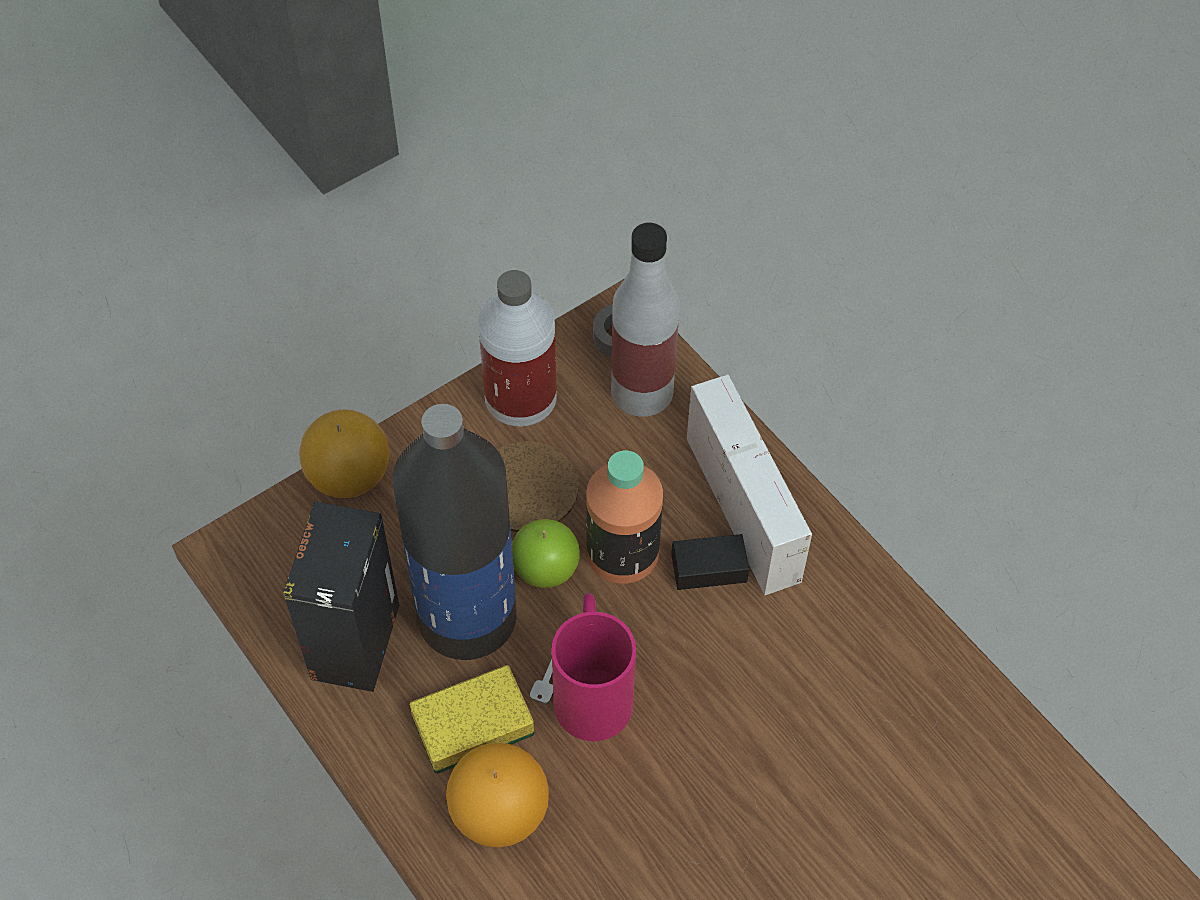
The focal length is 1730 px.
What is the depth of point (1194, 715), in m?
2.312
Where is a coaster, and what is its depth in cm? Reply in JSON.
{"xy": [538, 483], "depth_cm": 160.1}
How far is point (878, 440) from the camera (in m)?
2.546
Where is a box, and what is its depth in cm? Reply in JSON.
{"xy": [747, 484], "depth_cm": 150.2}
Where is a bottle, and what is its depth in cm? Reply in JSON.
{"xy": [518, 352], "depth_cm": 153.9}
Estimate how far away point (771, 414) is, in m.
2.569
